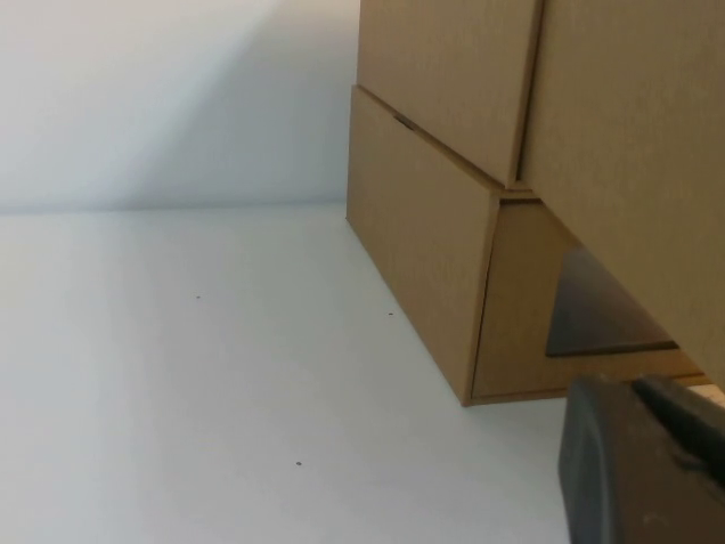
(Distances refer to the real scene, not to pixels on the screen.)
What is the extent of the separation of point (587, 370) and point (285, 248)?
1.035 ft

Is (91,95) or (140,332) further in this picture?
(91,95)

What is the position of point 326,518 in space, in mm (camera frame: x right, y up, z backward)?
(-18, -123, -346)

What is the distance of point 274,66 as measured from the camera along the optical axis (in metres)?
0.701

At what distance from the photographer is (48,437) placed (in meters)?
0.400

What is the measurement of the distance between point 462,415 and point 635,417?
1.098ft

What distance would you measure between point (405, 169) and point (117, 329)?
0.797 ft

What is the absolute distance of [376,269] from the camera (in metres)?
0.616

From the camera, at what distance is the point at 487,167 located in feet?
1.275

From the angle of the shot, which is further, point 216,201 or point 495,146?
point 216,201

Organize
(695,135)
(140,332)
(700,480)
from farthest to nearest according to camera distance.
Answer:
1. (140,332)
2. (695,135)
3. (700,480)

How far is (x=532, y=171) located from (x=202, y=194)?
0.474 meters

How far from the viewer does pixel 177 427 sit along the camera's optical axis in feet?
1.344

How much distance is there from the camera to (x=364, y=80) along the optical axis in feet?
2.037

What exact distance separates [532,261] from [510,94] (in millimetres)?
99

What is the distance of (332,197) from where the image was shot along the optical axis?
0.776 meters

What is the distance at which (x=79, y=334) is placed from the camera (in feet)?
1.655

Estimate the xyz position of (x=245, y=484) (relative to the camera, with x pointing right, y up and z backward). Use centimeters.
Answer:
(-6.2, -11.2, -36.7)

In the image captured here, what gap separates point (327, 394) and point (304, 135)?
0.373 metres

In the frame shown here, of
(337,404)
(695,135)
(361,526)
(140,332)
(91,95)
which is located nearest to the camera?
(695,135)

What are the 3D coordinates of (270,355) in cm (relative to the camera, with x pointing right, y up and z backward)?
(-6.4, -5.8, -48.4)

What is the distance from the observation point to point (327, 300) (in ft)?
1.842
